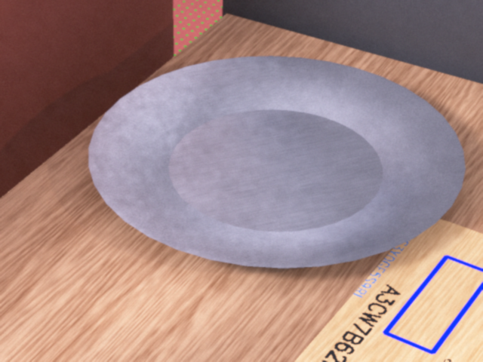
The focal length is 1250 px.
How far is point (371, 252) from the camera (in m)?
0.767
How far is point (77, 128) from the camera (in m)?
1.018
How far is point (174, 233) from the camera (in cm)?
78.5
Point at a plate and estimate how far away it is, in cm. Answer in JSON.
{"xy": [276, 161], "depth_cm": 87.1}
